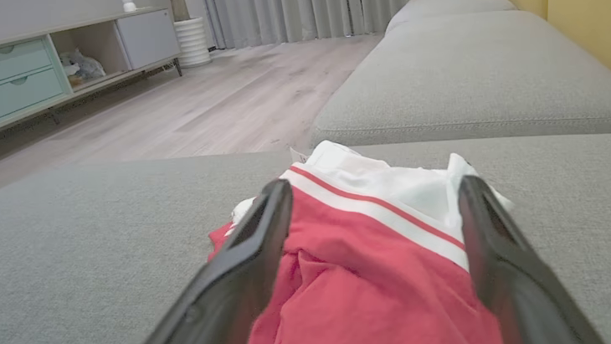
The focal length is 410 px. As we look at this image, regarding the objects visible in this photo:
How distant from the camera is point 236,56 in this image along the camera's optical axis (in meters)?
3.558

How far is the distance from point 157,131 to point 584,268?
2.015 meters

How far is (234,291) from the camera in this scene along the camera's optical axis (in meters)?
0.074

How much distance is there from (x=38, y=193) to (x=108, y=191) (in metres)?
0.105

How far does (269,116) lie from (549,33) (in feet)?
4.061

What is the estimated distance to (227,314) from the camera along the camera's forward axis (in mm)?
72

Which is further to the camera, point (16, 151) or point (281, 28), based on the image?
point (281, 28)

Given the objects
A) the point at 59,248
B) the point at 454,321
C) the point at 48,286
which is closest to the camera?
the point at 454,321

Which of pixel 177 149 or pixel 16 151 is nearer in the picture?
pixel 177 149

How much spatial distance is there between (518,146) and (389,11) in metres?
3.399

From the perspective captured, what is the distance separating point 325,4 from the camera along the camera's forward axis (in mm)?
3629

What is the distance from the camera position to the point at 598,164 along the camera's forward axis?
0.341m

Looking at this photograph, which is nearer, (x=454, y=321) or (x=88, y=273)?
(x=454, y=321)

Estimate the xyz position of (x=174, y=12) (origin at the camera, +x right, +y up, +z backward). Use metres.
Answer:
(-1.015, 1.250, -3.375)

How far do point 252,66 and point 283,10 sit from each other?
98.7cm

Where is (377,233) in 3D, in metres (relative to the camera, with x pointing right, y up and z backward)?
(0.037, -0.032, -0.214)

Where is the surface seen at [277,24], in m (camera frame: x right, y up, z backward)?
(-0.253, 1.358, -3.842)

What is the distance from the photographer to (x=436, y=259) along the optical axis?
20.2 centimetres

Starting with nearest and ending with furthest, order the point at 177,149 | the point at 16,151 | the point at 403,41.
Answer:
1. the point at 403,41
2. the point at 177,149
3. the point at 16,151

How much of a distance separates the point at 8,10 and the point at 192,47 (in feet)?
3.960

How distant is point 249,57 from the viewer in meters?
3.463

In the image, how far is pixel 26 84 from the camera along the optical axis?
215.9 cm

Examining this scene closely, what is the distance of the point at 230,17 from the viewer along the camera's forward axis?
3954 millimetres
